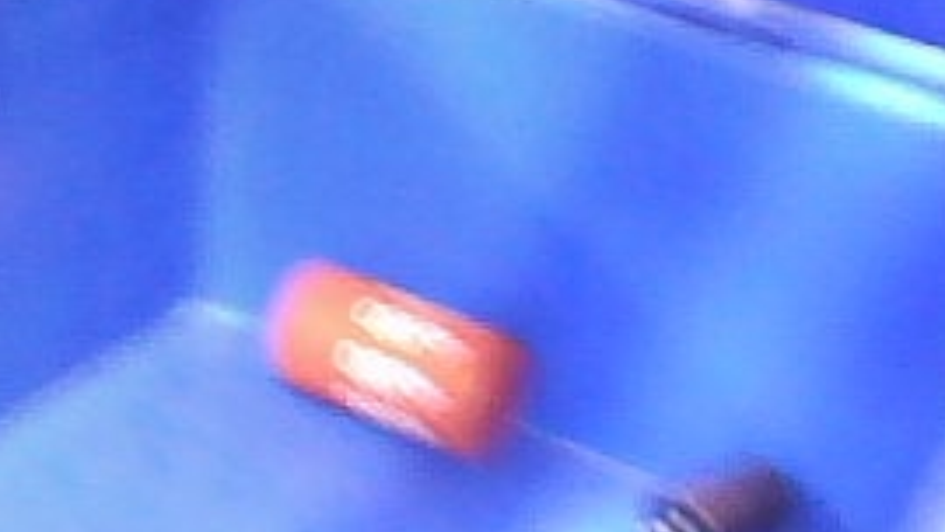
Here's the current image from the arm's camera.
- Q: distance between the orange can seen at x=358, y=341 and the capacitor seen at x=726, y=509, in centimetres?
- 13.9 centimetres.
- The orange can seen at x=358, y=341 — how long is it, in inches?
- 3.7 inches.
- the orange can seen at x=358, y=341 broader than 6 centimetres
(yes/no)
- No.
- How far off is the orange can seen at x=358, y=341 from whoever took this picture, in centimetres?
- 60.0 centimetres.
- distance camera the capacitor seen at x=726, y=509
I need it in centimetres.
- 56.2 centimetres.
